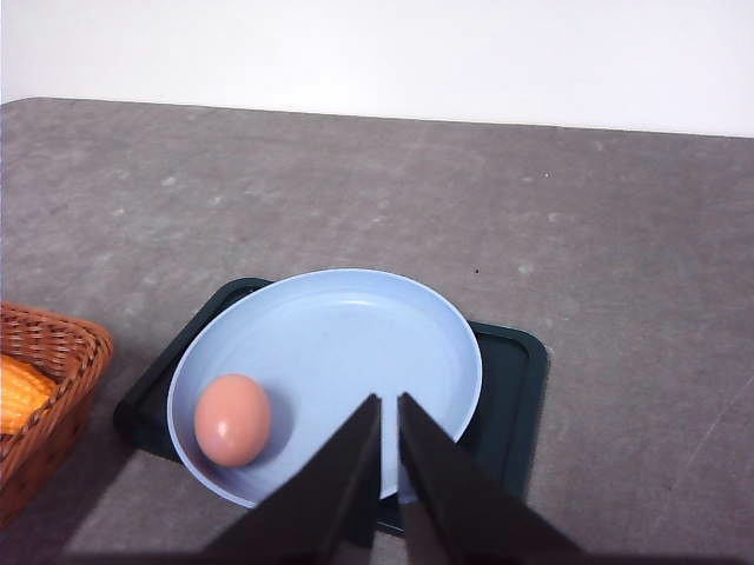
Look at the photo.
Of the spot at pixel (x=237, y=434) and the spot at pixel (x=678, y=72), the spot at pixel (x=678, y=72) is higher.
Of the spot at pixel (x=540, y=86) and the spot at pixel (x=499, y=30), the spot at pixel (x=540, y=86) is lower.
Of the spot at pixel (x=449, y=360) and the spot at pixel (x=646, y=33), the spot at pixel (x=646, y=33) is higher.
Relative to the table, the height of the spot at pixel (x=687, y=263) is 0.0 centimetres.
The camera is 29.4 centimetres above the table.
